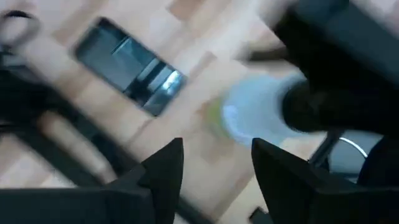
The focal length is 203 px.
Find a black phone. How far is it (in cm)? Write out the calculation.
Position in the image: (129, 67)
Edge pixels: (86, 35), (172, 98)
Size in pixels = √((172 − 86)² + (98 − 35)²) = 107 px
Real size ≈ 15.5 cm
Distance from the camera = focal length × real size / size in pixels = 203 × 15.5 / 107 = 29.4 cm
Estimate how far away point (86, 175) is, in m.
0.286
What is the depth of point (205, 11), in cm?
33.5
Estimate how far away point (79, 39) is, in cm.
29.1
